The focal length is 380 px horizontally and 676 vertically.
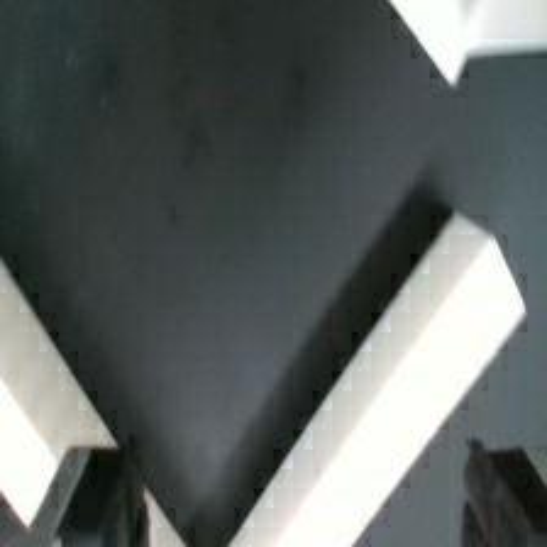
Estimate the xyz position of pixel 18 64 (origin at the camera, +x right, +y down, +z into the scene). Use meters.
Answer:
(-0.102, -0.045, 0.152)

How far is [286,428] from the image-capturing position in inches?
7.05

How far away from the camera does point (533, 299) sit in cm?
17.2

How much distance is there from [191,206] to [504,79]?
5.21 inches

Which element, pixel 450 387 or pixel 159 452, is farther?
pixel 159 452

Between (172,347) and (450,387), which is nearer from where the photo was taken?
(450,387)

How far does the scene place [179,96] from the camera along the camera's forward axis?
0.156 metres

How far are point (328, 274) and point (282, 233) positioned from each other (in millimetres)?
23

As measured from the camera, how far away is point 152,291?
16.8 cm

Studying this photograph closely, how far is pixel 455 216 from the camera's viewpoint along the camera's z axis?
16.5cm

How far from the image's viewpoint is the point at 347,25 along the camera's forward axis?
15.4 cm

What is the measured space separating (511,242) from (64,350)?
197 mm

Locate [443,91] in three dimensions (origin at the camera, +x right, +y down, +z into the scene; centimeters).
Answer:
(6.8, -4.1, 15.9)

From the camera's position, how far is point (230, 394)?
176 millimetres

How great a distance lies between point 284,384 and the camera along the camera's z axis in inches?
6.92

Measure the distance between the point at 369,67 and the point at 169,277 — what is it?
0.097 metres

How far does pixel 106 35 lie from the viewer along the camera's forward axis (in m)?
0.152

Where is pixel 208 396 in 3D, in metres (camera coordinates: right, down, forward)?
(-0.031, 0.033, 0.176)

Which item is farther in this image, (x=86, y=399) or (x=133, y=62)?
(x=86, y=399)

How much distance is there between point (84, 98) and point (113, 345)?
0.060 meters

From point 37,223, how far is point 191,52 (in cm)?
7.6
